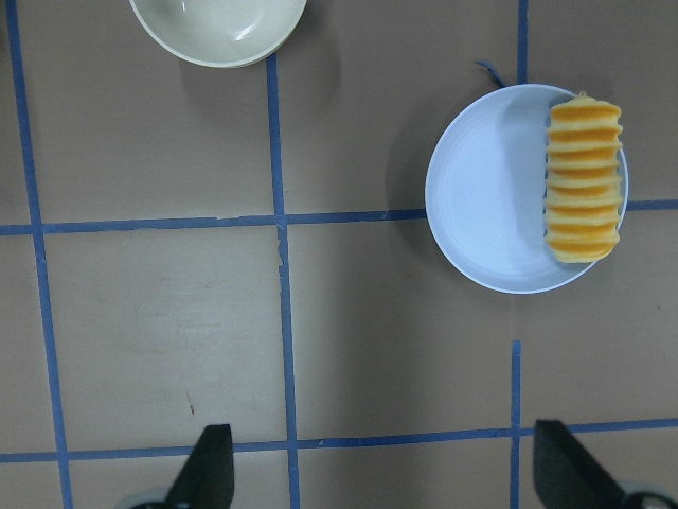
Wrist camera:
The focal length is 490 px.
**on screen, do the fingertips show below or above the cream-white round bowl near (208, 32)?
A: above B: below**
B

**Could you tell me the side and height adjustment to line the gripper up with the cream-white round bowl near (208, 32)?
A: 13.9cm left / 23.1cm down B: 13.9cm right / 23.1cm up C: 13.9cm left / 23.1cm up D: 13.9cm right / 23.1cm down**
C

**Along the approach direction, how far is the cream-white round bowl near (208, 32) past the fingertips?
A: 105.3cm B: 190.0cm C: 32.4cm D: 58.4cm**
C

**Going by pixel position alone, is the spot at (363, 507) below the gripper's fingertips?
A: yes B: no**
A

